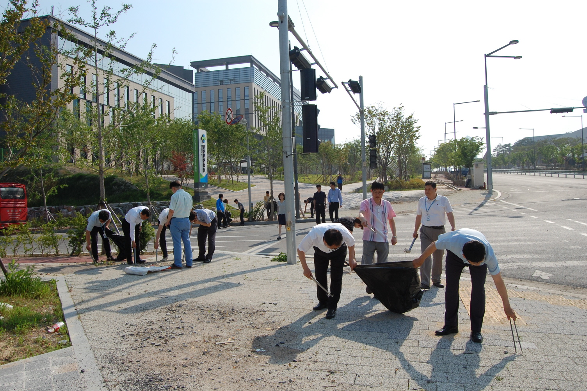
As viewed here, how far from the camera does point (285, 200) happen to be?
8.78 metres

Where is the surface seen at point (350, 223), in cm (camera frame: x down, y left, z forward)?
(44, -88, 618)

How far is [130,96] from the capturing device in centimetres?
4988

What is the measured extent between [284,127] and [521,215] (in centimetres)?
1215

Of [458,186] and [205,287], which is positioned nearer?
[205,287]

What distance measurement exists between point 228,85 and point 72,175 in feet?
174

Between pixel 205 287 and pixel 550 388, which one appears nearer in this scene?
pixel 550 388

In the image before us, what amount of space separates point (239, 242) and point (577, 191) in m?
23.7

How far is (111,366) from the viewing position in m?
3.70

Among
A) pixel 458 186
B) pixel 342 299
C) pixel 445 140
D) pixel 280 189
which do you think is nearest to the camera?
pixel 342 299

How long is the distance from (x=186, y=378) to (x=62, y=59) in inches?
565

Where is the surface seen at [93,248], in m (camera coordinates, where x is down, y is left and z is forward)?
(1.22, 4.66, 9.30)

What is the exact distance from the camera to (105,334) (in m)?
4.51

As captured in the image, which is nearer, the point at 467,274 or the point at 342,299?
the point at 342,299

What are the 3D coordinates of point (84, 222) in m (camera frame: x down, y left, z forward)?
(0.69, 5.33, 10.23)

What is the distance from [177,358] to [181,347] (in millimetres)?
280

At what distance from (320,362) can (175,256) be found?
5.09 m

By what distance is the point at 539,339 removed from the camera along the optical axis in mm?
4164

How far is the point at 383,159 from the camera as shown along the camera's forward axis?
35750 mm

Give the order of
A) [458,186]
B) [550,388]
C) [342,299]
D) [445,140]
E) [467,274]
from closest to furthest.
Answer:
[550,388]
[342,299]
[467,274]
[458,186]
[445,140]

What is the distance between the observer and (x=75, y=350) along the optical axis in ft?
13.2

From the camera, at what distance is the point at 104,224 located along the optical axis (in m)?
8.98

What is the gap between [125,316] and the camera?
5.12m
